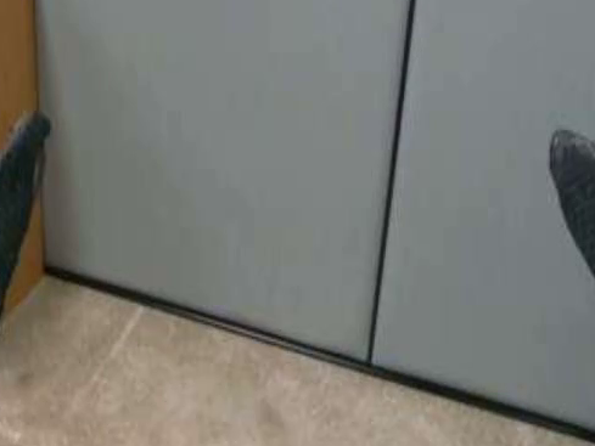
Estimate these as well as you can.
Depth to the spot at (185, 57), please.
0.806 m

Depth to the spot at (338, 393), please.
0.840 m

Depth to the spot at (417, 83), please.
0.743 m

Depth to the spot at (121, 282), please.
0.945 m

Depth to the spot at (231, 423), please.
0.774 m

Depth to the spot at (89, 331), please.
0.883 m

